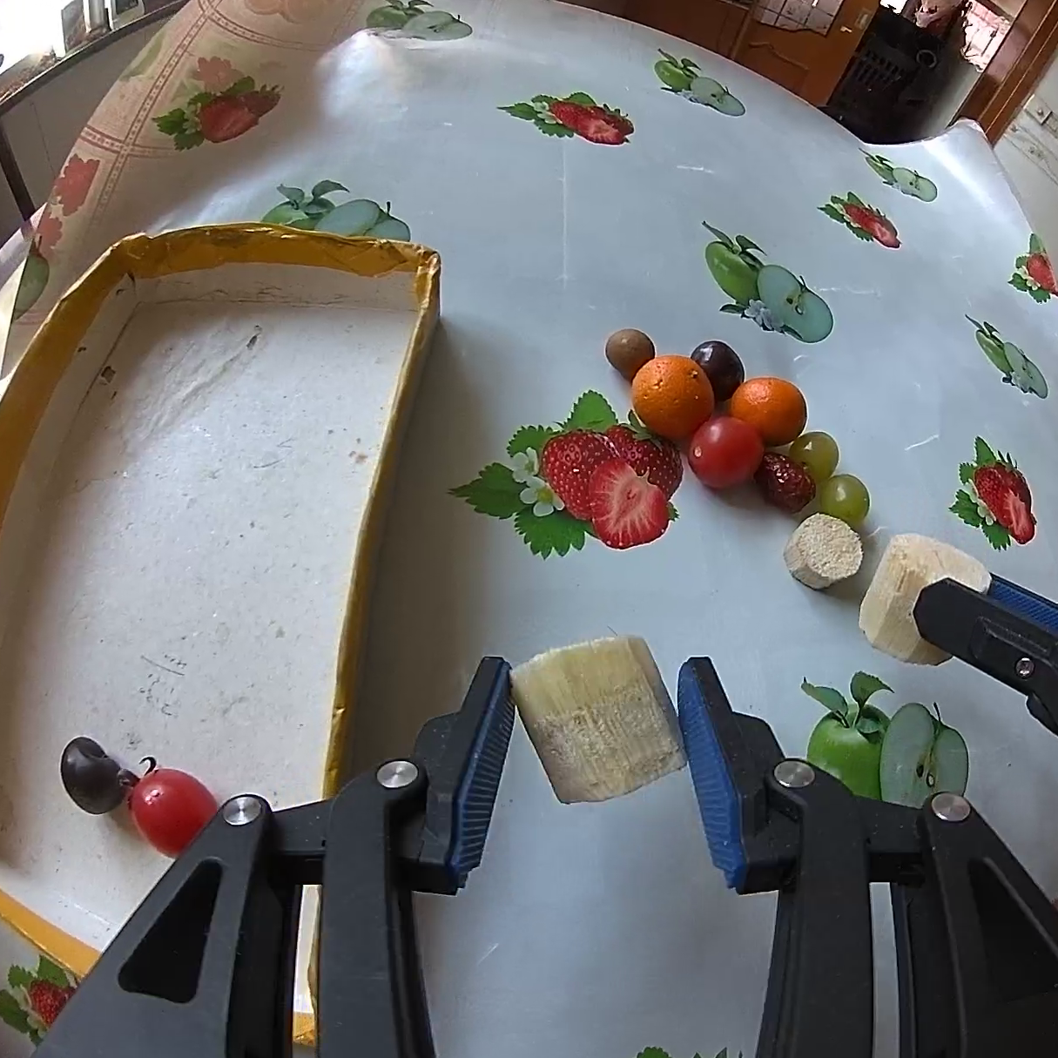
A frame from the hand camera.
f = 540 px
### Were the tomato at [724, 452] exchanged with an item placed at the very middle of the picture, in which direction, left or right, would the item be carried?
right

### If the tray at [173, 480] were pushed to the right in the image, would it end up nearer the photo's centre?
yes

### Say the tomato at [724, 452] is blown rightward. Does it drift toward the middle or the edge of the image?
the edge

